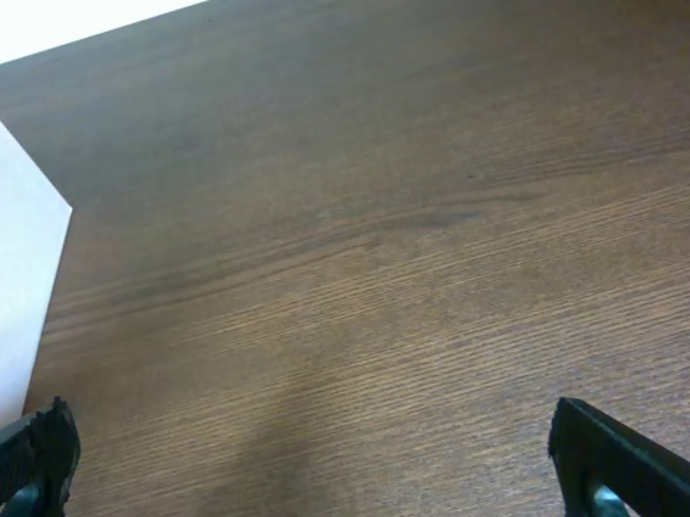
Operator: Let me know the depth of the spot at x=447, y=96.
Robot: Looks like 35.4 centimetres.
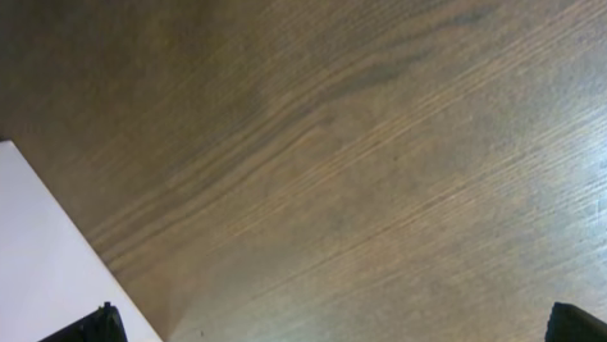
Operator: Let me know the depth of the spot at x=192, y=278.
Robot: Looks like 29.8 centimetres.
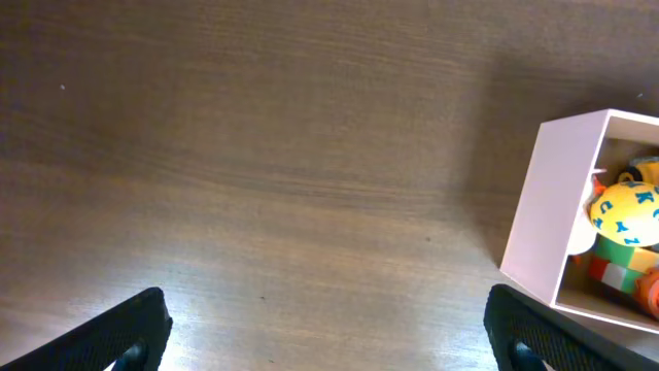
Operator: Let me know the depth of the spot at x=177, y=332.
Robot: Looks like 43.6 centimetres.
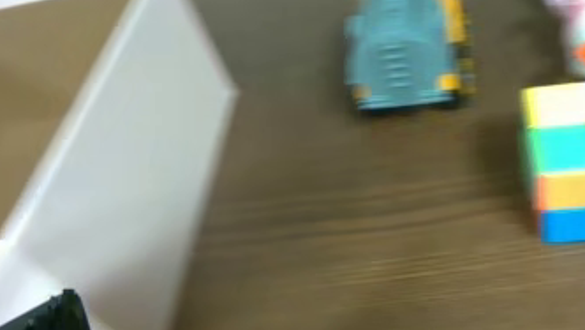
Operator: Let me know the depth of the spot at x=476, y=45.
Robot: Looks like 34.8 centimetres.
